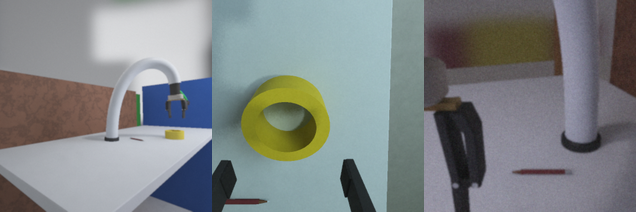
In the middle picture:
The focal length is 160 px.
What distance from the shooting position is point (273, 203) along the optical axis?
13.16 inches

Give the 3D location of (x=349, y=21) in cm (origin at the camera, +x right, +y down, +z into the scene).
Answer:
(3.6, -9.9, 18.9)

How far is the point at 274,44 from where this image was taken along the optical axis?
0.618ft

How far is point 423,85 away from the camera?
1152 mm

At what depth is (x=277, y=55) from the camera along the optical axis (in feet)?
0.640

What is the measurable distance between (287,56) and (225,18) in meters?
0.082

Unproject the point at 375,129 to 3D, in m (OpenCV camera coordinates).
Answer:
(0.093, 0.039, 0.268)

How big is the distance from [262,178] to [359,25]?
0.994ft

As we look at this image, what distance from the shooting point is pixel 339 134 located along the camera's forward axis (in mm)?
265

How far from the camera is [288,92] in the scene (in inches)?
6.65

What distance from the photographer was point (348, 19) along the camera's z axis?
187 mm

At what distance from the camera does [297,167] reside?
0.291 metres

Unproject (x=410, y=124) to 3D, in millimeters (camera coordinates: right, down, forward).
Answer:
(711, 142, 1300)

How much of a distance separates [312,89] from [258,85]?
0.257ft

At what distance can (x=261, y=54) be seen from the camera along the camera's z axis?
7.55 inches
